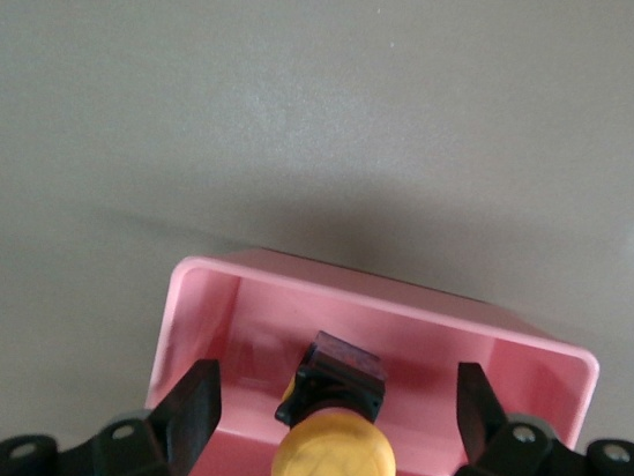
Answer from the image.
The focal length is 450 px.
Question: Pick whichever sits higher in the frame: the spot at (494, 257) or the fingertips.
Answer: the spot at (494, 257)

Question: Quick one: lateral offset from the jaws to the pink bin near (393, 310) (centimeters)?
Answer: right: 2 centimeters

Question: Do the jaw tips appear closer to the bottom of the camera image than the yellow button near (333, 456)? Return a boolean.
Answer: false

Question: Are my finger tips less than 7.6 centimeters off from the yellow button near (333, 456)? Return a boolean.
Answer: true

